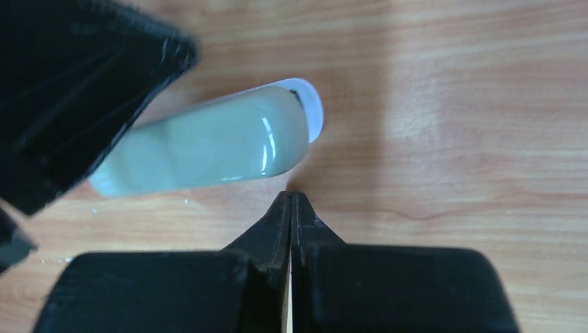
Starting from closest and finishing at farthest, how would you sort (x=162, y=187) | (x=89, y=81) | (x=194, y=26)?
(x=89, y=81) → (x=162, y=187) → (x=194, y=26)

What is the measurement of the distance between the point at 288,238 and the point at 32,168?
0.073 metres

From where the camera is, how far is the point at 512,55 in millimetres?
111

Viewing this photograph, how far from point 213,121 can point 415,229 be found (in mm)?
108

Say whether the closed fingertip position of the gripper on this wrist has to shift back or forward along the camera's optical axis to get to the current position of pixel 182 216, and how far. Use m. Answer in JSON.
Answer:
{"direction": "forward", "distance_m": 0.024}

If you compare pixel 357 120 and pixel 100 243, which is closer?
pixel 357 120

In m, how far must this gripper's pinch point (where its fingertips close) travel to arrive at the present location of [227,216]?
0.035

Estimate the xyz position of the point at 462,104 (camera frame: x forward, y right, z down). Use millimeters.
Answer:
(121, 70, -25)

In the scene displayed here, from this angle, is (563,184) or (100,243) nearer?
(563,184)

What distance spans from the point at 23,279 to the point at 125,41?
0.241m

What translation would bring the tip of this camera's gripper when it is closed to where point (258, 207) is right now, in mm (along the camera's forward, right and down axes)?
(10, -12, 5)

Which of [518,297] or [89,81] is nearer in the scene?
[89,81]

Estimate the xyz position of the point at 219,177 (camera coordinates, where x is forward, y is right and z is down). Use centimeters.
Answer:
(10.3, -2.5, 0.5)

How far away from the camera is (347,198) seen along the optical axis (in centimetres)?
14.6

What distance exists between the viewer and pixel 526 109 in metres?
0.116

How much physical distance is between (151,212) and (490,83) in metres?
0.184

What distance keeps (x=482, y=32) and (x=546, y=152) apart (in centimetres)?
5.5

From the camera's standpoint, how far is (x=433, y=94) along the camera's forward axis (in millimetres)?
122

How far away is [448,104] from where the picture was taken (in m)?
0.122

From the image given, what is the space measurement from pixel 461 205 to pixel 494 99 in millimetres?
48

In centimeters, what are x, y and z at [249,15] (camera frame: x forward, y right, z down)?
(12.8, -1.8, -6.5)

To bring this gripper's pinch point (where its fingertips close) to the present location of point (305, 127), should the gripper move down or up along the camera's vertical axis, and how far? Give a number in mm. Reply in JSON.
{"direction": "up", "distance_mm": 31}

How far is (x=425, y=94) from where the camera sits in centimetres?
12.3

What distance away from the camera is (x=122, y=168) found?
11.6 centimetres

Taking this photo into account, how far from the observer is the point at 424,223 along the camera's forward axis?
5.56 inches

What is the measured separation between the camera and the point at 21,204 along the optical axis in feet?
0.265

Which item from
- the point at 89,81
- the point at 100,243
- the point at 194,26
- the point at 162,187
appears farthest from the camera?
the point at 100,243
